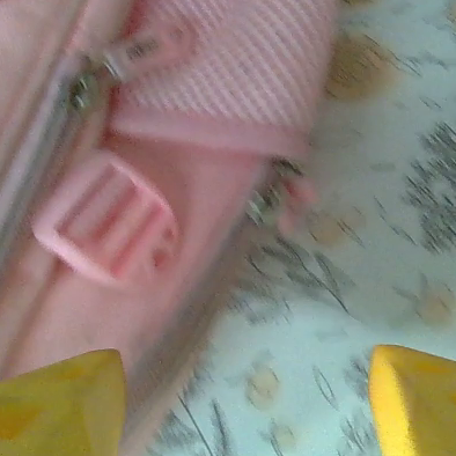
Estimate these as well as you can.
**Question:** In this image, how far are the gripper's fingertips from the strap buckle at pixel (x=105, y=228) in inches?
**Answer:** 2.4 inches

